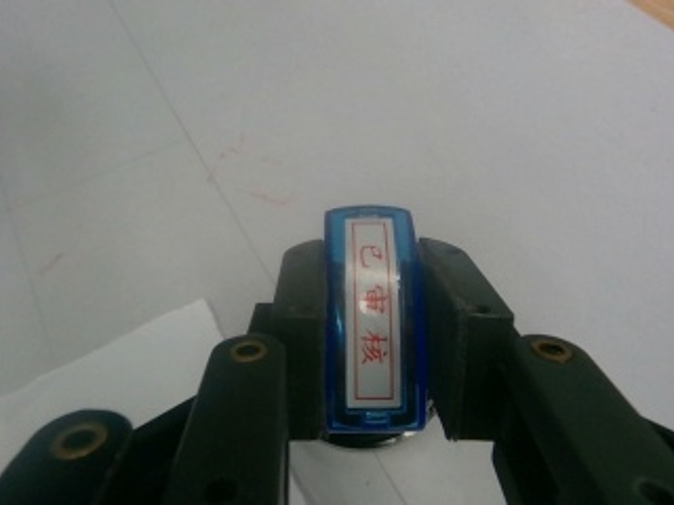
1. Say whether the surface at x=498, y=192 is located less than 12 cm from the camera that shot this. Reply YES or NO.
NO
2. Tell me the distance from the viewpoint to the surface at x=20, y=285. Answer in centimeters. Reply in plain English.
Close to 19.5 cm.
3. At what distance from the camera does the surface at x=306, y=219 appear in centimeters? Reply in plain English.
21.4 cm from the camera.
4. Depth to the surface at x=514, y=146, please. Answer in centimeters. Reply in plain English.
It's roughly 24.0 cm from the lens.
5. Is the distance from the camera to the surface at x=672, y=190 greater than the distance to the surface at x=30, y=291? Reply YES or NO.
YES
